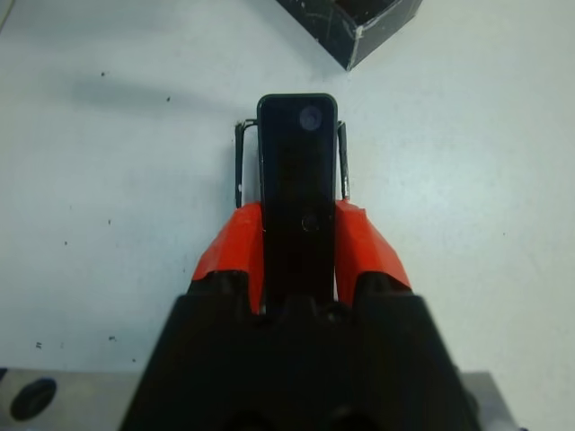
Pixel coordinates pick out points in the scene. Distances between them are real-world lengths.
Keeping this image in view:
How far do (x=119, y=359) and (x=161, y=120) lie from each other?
0.388 feet

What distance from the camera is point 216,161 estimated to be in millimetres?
136

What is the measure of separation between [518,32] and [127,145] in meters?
0.230

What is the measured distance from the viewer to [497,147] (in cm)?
14.4

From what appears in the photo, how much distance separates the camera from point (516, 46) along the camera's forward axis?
0.151 metres

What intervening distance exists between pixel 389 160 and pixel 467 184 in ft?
0.143

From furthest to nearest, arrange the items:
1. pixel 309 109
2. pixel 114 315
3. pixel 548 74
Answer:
pixel 548 74 > pixel 114 315 > pixel 309 109

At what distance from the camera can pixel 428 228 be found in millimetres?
138

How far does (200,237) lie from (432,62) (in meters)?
0.157

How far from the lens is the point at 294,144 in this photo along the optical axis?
100mm

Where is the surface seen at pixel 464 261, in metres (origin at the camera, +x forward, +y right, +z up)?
(0.137, 0.086, -0.015)

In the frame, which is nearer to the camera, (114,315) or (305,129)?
(305,129)

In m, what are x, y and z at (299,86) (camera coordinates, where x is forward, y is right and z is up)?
(0.143, 0.002, 0.078)

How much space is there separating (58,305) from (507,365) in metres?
0.221

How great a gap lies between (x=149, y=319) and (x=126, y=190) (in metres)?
0.064

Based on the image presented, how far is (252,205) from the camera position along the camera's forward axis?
110 mm

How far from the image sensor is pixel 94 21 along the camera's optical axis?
0.141 m

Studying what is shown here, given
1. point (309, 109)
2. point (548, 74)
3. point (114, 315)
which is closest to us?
point (309, 109)

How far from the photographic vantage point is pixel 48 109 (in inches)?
5.30

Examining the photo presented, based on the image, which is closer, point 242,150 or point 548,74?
point 242,150

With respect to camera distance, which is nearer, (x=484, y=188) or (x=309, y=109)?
(x=309, y=109)

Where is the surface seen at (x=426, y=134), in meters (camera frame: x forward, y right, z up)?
(0.143, 0.070, 0.052)

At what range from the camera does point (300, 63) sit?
0.144 m
